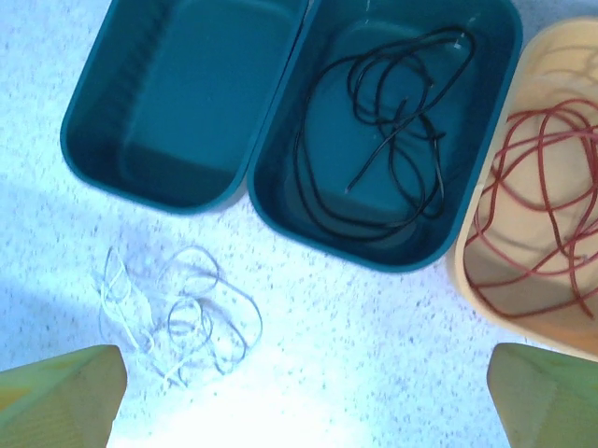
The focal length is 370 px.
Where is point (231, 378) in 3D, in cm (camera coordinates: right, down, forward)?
(-6.2, 13.6, 32.8)

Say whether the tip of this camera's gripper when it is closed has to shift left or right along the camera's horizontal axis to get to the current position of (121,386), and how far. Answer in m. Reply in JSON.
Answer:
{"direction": "left", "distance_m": 0.048}

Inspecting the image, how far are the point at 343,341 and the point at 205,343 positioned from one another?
12.6cm

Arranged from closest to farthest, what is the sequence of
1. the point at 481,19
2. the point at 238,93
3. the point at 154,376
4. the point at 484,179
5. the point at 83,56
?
the point at 484,179 < the point at 481,19 < the point at 154,376 < the point at 238,93 < the point at 83,56

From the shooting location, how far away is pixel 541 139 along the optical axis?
1.043 ft

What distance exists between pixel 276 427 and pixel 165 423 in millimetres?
101

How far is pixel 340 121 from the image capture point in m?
0.344

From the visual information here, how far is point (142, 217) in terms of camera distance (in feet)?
1.166

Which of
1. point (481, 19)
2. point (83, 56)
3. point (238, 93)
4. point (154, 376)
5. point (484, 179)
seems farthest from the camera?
point (83, 56)

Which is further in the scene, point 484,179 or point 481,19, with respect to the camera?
point 481,19

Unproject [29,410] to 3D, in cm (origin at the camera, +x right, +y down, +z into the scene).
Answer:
(-4.8, 3.2, 6.4)

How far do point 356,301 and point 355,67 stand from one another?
0.722 ft

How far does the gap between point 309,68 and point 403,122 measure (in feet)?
0.318

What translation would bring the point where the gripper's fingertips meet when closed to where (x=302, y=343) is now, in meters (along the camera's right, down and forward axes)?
(0.000, 0.068, 0.234)

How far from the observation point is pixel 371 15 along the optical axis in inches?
13.52

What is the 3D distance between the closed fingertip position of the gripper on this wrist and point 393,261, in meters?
0.219

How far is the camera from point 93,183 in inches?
11.53

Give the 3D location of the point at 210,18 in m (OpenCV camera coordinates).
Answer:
(-0.091, -0.213, 0.369)

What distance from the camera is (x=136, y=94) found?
359mm

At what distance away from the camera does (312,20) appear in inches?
11.55

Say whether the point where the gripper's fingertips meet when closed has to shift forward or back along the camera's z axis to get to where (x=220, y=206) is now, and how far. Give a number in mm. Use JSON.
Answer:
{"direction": "forward", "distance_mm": 193}

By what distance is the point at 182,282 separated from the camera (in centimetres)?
34.4

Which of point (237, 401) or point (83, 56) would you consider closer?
point (237, 401)

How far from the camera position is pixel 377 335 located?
1.054 feet

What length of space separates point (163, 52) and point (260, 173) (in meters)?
0.185

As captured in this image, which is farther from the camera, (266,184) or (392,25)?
(392,25)

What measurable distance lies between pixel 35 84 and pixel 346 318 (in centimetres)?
40.2
